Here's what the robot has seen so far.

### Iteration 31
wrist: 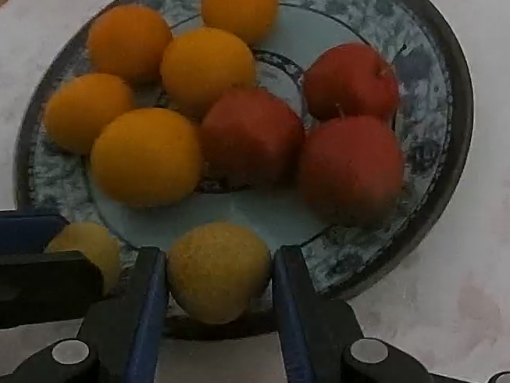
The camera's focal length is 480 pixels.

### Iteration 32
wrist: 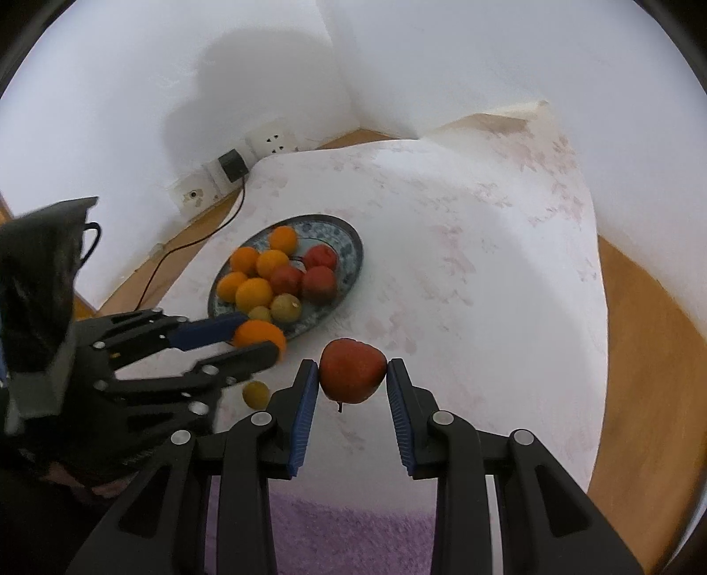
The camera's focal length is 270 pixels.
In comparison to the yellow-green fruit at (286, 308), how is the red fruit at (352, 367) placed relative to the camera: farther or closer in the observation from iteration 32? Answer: Closer
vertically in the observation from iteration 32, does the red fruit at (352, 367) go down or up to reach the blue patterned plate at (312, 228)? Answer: Up
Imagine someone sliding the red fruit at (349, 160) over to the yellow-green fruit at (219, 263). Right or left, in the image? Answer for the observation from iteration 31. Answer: Left
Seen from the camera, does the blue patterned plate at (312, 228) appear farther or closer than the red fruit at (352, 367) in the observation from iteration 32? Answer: Farther
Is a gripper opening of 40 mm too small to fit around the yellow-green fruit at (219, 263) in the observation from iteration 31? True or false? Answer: False
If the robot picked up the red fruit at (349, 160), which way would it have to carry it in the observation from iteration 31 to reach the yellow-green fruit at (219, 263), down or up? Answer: Down
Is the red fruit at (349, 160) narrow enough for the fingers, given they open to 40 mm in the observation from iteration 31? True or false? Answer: True
